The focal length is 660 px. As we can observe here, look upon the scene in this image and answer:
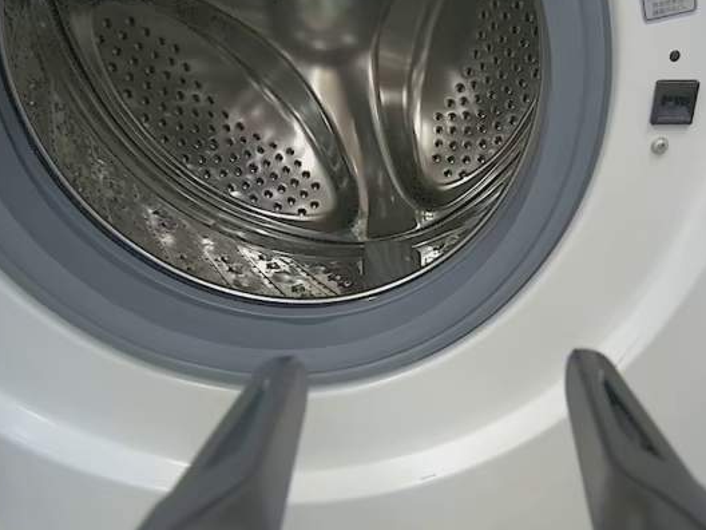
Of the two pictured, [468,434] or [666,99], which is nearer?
[666,99]

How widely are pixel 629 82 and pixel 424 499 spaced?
0.273 m

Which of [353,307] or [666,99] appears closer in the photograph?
[666,99]

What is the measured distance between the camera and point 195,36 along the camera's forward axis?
62.4 centimetres

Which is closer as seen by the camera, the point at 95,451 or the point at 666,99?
the point at 666,99

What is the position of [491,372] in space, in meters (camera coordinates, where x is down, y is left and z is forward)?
(0.064, -0.081, 0.381)

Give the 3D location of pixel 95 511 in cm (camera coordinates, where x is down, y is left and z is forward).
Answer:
(14.7, 15.1, 41.7)

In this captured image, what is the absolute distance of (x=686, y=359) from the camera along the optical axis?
0.351 meters

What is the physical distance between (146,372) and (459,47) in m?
0.412

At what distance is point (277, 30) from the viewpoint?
24.14 inches

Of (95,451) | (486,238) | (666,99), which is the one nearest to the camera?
(666,99)

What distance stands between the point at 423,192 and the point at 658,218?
1.224ft

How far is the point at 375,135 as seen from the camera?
659 mm

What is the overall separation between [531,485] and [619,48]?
26.5 centimetres

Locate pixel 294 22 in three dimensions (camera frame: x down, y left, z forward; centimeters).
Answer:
(-21.8, 5.2, 60.8)

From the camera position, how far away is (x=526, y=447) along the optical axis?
1.270 feet

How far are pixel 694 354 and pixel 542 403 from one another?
9.2 centimetres

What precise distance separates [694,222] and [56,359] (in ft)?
1.140

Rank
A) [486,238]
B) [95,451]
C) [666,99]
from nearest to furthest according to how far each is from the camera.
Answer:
[666,99] < [486,238] < [95,451]

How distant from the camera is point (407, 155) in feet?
2.197

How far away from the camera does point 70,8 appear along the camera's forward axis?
617 millimetres

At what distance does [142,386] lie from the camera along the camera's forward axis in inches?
15.49

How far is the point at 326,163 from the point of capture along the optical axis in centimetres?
67.4
